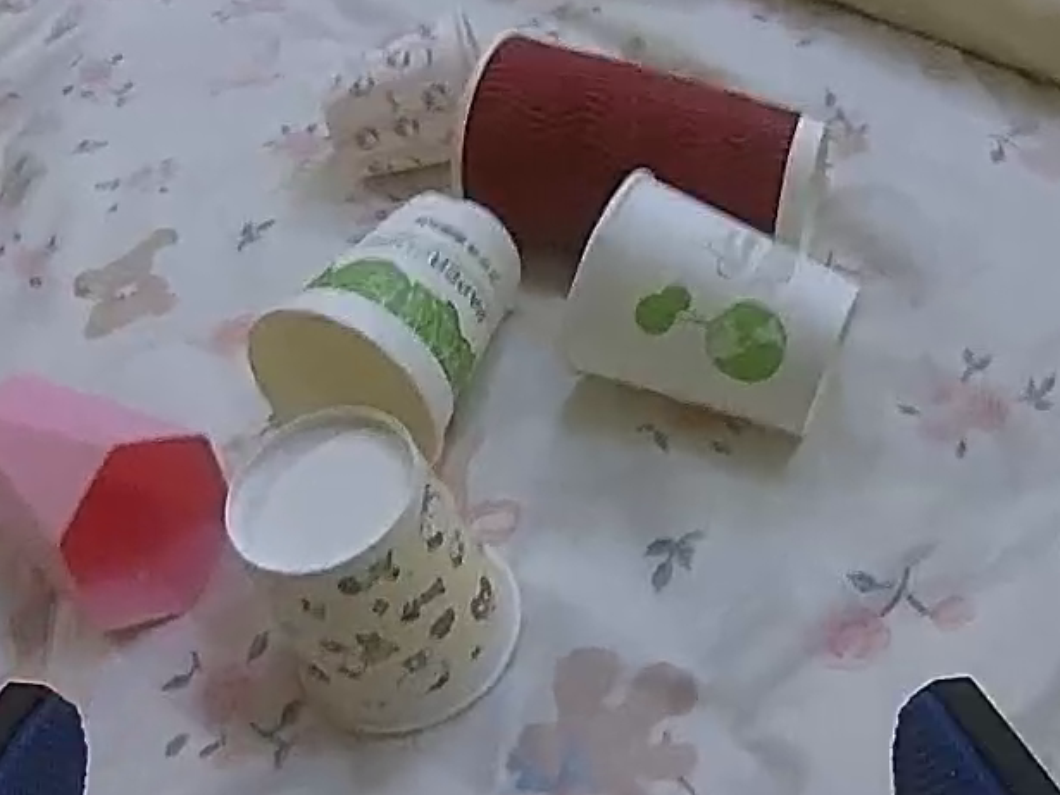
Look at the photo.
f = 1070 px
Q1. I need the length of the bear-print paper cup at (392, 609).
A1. 0.092 m

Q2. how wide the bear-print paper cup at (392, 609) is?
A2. 0.055 m

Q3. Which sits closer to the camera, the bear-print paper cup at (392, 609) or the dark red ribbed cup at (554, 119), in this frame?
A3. The bear-print paper cup

